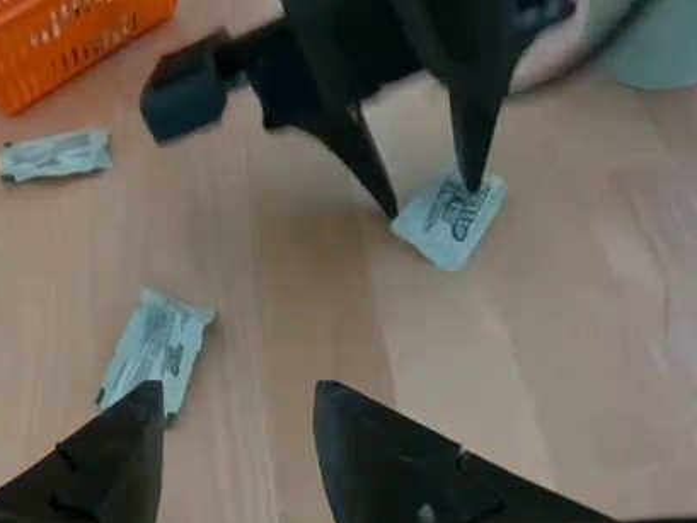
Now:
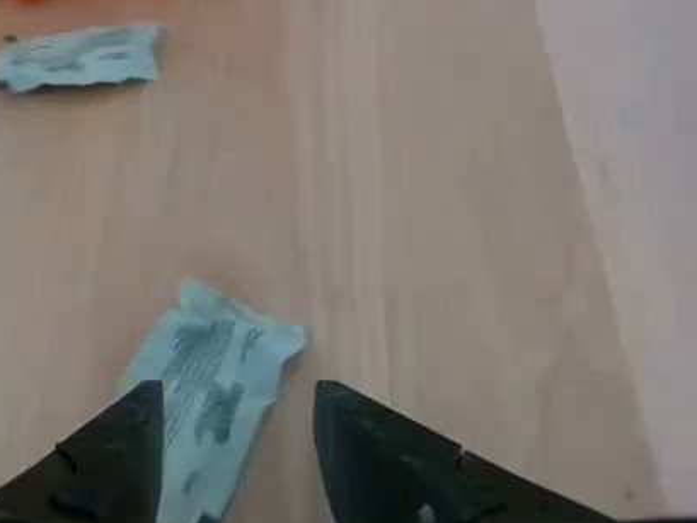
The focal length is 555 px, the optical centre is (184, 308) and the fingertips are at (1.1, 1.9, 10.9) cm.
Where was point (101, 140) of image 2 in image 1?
[79, 211]
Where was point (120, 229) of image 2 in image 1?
[100, 265]
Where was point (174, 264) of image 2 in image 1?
[136, 282]
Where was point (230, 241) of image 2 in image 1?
[167, 265]
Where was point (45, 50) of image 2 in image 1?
[32, 151]
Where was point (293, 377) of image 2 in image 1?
[211, 335]
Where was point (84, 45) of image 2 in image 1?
[59, 146]
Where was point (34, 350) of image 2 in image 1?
[60, 341]
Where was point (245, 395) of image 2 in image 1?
[185, 349]
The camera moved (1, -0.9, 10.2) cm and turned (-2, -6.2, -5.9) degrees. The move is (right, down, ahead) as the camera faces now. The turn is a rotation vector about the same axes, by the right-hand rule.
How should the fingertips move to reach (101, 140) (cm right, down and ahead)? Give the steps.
In image 1: (79, 211)
Lens distortion: small
Corrected for the turn = (79, 211) rotated by (2, 6.2, 5.9) degrees = (151, 185)
Shift in x = 151 - 101 = 50 px
Pixels from centre = 151 - 184 = -33 px
Depth = (focal length * move right - pixels from centre * move ahead) / shift = (555 * 1 - (-33) * 10.2) / 50 = (555 - (-336.6)) / 50 = 891.6 / 50 = 17.8 cm
Right of the camera = (x - centre x) * depth / focal length = (101 - 184) * 17.8 / 555 = -2.7 cm
Down from the camera = (y - centre y) * depth / focal length = (140 - 308) * 17.8 / 555 = -5.4 cm
From the fingertips = (right, down, depth) - fingertips = (-2.7, -5.4, 17.8) - (1.1, 1.9, 10.9) = (-3.8, -7.3, 6.9) cm
Would the fingertips close on that exact spot? no
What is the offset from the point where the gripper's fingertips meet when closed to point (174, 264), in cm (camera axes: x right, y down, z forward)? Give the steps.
In image 1: (136, 282)
Lens distortion: small
Corrected for the turn = (136, 282) rotated by (2, 6.2, 5.9) degrees = (200, 261)
Shift in x = 200 - 174 = 26 px
Pixels from centre = 200 - 184 = 16 px
Depth = (focal length * move right - pixels from centre * move ahead) / shift = (555 * 1 - 16 * 10.2) / 26 = (555 - 163.2) / 26 = 391.8 / 26 = 15.1 cm
Right of the camera = (x - centre x) * depth / focal length = (174 - 184) * 15.1 / 555 = -0.3 cm
Down from the camera = (y - centre y) * depth / focal length = (264 - 308) * 15.1 / 555 = -1.2 cm
From the fingertips = (right, down, depth) - fingertips = (-0.3, -1.2, 15.1) - (1.1, 1.9, 10.9) = (-1.4, -3.1, 4.2) cm
Would the fingertips close on that exact spot? no
